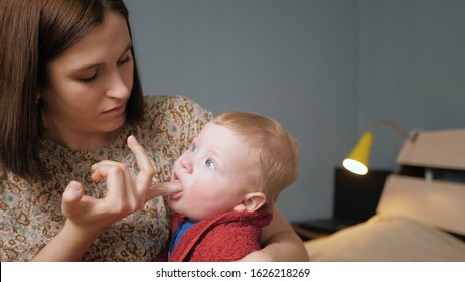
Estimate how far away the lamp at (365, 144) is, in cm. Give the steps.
Opposite edges: (343, 167), (400, 126)
Real size ≈ 25.4 cm
Size in pixels = sqrt((400 - 343)^2 + (167 - 126)^2) = 70 px
Focal length ≈ 530 px
Distance from the camera = focal length * real size / size in pixels = 530 * 25.4 / 70 = 192.3 cm
